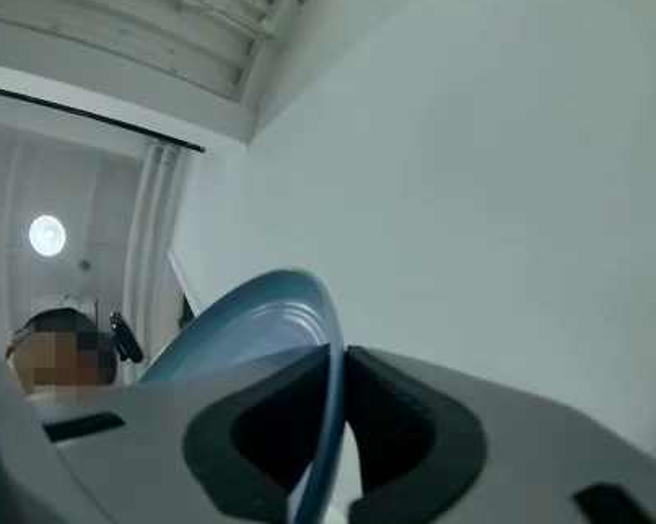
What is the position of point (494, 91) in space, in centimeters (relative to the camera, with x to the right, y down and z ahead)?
(35.0, -35.2, 37.1)

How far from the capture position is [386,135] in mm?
580

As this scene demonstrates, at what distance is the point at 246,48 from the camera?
1.23m

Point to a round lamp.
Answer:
(48, 236)

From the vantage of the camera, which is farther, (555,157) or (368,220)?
(368,220)

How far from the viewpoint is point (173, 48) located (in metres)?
0.98

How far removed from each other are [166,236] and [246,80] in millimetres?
2667

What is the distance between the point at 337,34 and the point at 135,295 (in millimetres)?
3829

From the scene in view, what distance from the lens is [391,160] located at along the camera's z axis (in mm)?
567

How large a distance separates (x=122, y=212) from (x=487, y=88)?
399.0cm

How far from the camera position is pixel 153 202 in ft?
9.36

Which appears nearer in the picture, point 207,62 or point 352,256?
point 352,256

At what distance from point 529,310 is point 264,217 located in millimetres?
966

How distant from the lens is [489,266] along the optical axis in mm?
397

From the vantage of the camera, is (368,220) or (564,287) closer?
(564,287)

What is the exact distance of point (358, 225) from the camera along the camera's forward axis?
63.6cm

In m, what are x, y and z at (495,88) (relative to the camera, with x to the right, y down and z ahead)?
(0.354, -0.359, 0.368)

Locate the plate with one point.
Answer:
(254, 319)

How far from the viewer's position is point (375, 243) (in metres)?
0.60
